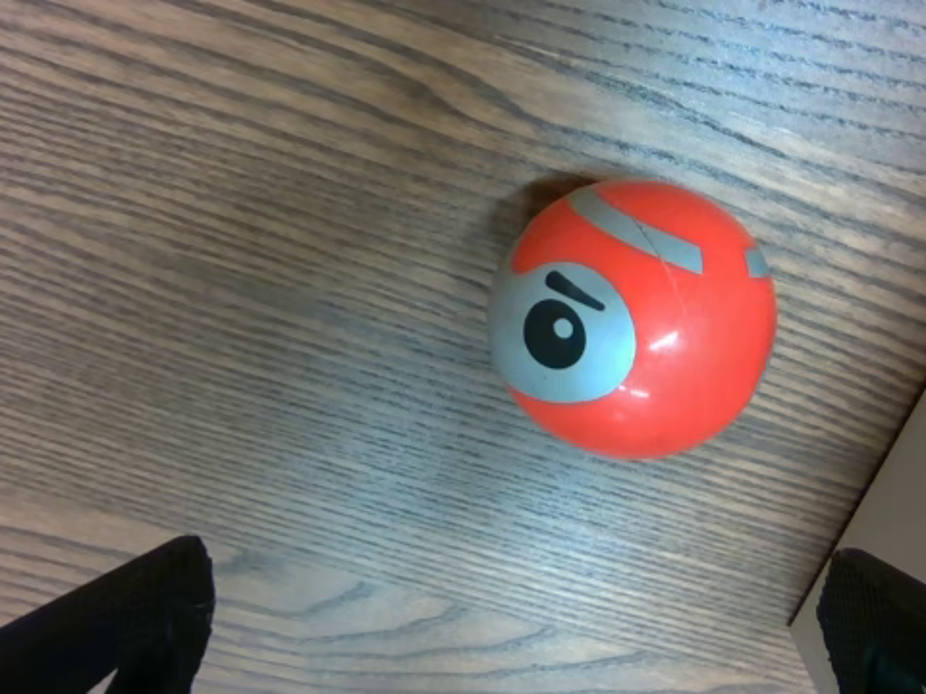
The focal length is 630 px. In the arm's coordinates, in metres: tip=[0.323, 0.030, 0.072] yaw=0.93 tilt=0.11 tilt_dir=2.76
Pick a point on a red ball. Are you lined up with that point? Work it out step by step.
Red ball: at (631, 301)
Going straight down, the gripper lands at: (527, 370)
Offset right in the picture ≈ 0.019 m
Offset up in the picture ≈ 0.035 m
Picture right, in the arm's axes = (cos(yaw), sin(yaw)) = (cos(0.93), sin(0.93)) = (0.598, 0.802)
Picture up, in the arm's axes = (-sin(yaw), cos(yaw)) = (-0.802, 0.598)
Move = offset right · picture right + offset up · picture up = 0.019 · (0.598, 0.802) + 0.035 · (-0.802, 0.598) = (-0.017, 0.036) m
Goal = tip + move = (0.323, 0.030) + (-0.017, 0.036) = (0.306, 0.066) m
Length of the move = √((-0.017)² + 0.036²) = 0.040 m
Lined up (within 0.02 m)? 0.040 ≥ 0.02, so no
